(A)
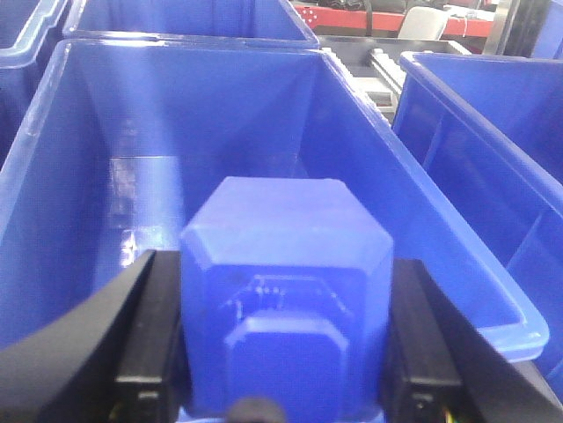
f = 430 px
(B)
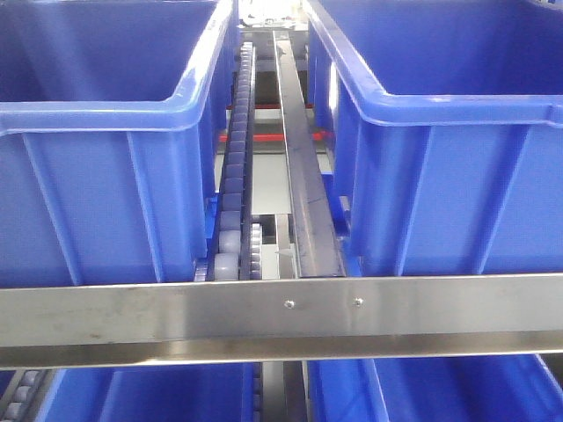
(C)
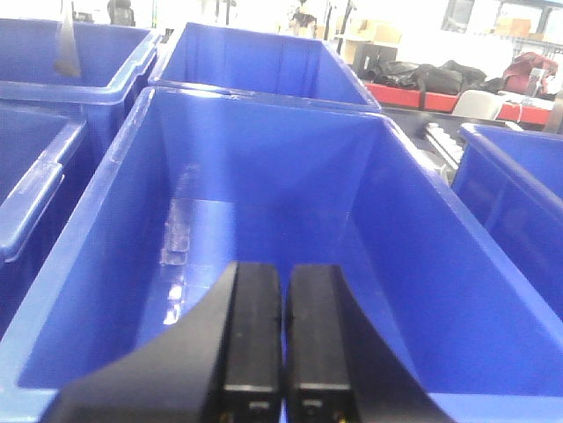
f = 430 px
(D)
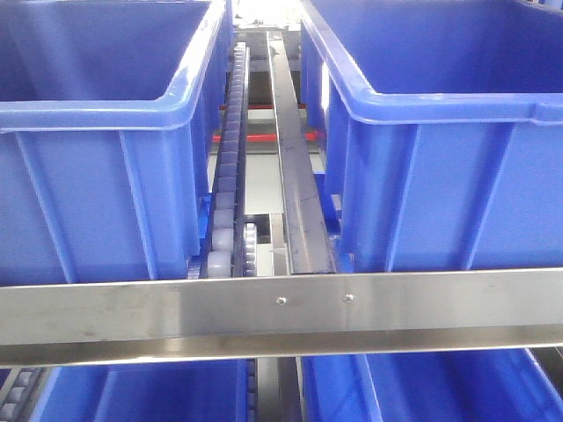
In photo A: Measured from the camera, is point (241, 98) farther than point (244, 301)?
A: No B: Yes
B

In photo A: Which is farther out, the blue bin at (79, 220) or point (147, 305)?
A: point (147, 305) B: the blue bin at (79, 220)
B

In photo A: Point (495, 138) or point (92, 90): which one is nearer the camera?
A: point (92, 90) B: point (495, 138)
B

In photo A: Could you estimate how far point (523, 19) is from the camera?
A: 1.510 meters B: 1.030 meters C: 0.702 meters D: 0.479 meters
B

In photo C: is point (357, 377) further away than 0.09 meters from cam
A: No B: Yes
A

